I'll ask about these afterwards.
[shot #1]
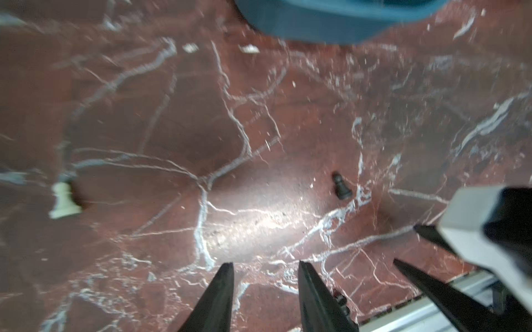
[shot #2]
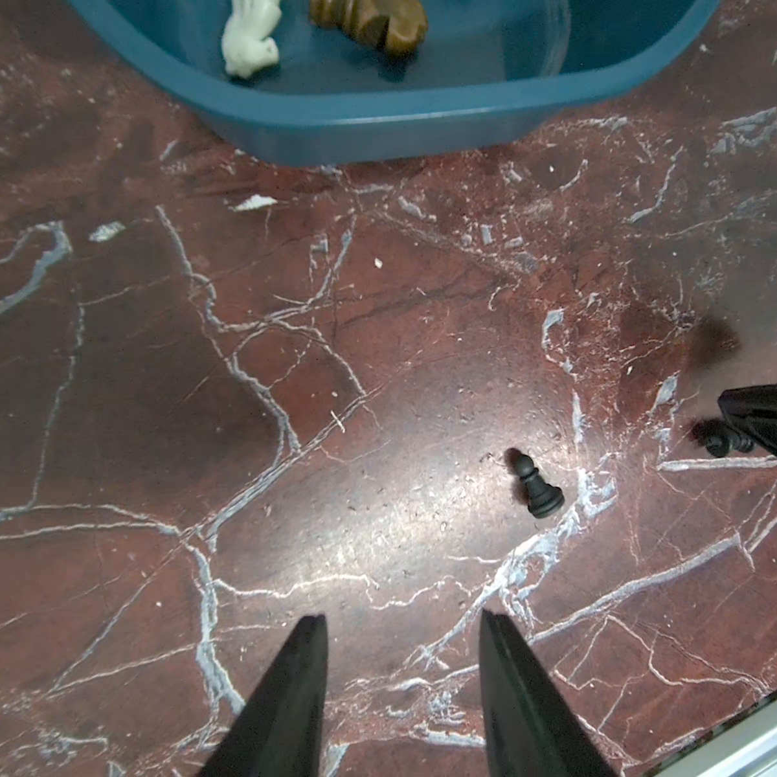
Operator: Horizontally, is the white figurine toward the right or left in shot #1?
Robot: left
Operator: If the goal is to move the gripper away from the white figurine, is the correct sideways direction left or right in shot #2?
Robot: right
